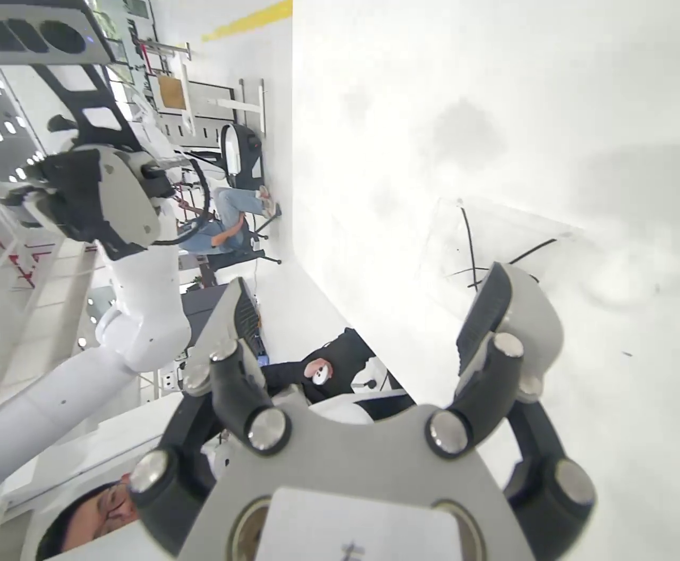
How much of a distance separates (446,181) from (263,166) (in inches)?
115.94

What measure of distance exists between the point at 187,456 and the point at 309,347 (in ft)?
9.259

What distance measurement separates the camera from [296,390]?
0.813m

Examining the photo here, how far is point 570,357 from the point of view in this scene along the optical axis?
0.174 metres

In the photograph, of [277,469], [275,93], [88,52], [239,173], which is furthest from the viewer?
[239,173]

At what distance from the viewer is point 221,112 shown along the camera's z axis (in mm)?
2803

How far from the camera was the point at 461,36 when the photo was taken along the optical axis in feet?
0.621

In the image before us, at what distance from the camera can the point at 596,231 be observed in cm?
15.0

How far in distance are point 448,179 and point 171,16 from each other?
6665 mm

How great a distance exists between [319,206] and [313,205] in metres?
0.024

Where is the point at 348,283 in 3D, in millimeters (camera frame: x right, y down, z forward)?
(-20, 35, 401)

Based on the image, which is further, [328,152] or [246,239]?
[246,239]

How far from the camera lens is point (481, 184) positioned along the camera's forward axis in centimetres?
19.9

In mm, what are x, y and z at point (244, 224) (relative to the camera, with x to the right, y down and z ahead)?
(-1280, -423, 2607)

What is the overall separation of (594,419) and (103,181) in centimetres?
36.0

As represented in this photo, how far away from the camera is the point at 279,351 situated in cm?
379.7

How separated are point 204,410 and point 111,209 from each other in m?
0.147

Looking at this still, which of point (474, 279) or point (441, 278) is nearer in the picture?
point (474, 279)

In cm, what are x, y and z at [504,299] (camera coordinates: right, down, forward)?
(5.0, 1.3, 8.1)

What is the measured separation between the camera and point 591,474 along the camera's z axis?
0.582 feet

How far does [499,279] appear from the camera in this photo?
0.090 metres

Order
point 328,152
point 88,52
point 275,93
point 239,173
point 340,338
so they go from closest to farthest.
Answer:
point 88,52 < point 328,152 < point 340,338 < point 275,93 < point 239,173
